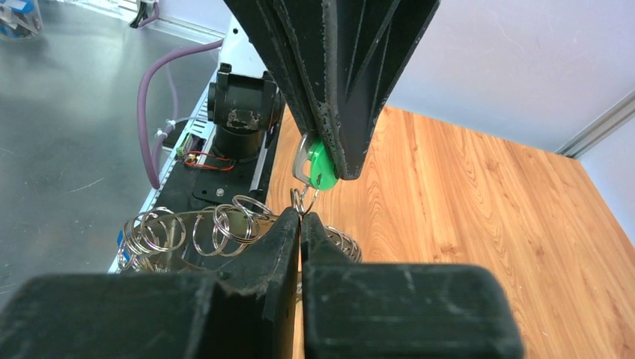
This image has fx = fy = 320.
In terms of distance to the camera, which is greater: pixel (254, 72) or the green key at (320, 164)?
Of pixel (254, 72) and the green key at (320, 164), the camera is farther from pixel (254, 72).
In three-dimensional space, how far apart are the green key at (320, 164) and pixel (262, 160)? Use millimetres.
Taking depth into account, the green key at (320, 164) and pixel (262, 160) are 372 millimetres apart.
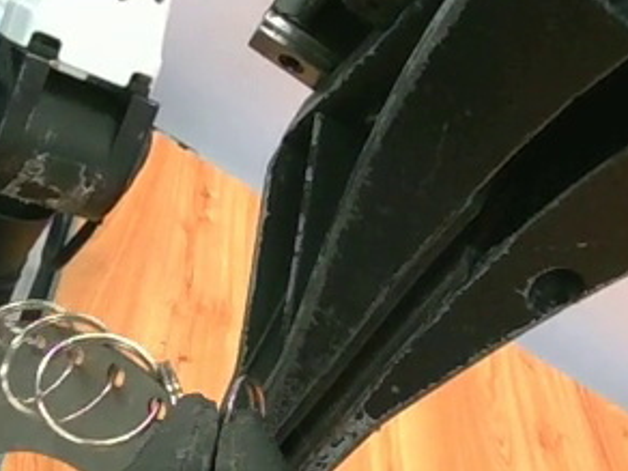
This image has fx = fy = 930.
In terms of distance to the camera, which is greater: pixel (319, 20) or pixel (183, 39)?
Of pixel (319, 20) and pixel (183, 39), the camera is farther from pixel (183, 39).
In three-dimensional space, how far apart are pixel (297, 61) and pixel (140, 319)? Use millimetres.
Taking depth into account, pixel (297, 61) and pixel (140, 319) are 390 millimetres apart.
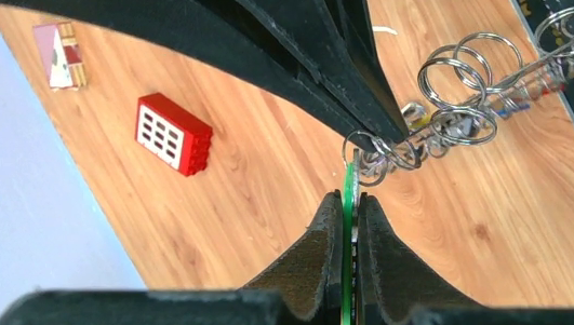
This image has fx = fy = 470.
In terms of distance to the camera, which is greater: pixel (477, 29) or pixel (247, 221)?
Of pixel (477, 29) and pixel (247, 221), the camera is farther from pixel (247, 221).
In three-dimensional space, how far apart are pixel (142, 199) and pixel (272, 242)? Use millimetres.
Taking depth into account, pixel (142, 199) and pixel (272, 242) are 245 millimetres apart.
